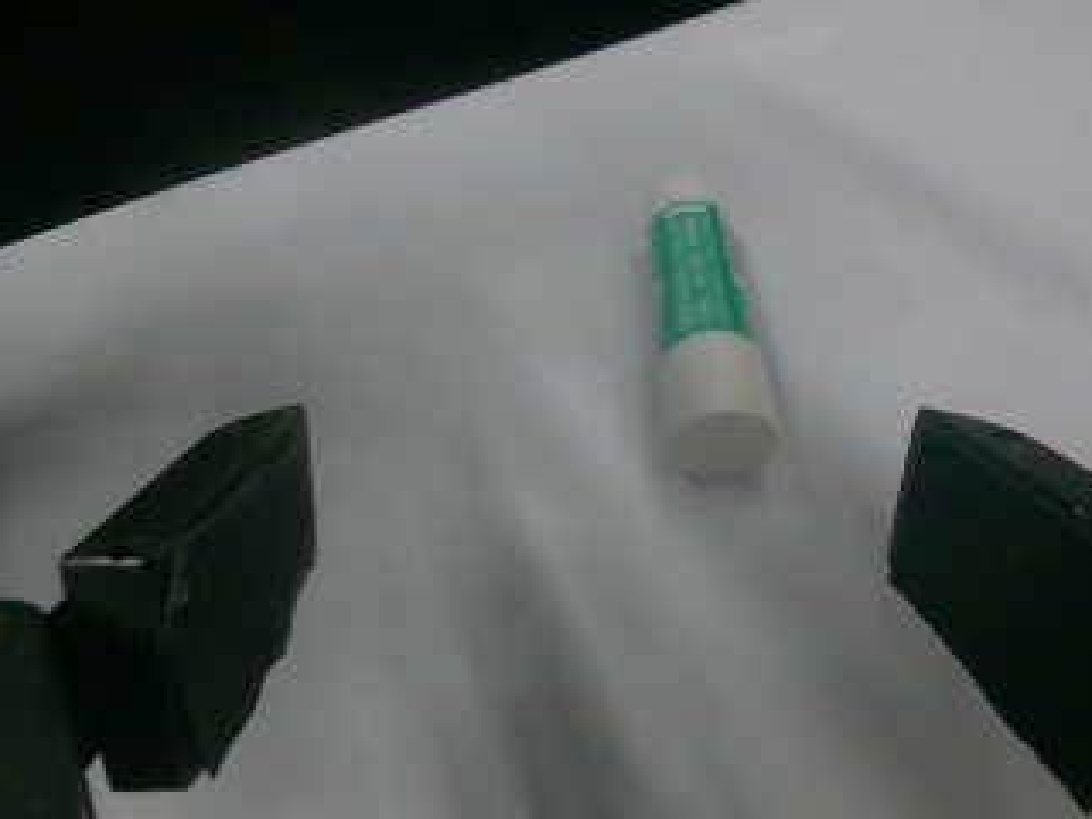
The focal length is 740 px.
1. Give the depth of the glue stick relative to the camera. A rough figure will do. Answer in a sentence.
I'd estimate 18 centimeters.
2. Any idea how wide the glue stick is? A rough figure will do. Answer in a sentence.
I'd estimate 2 centimeters.
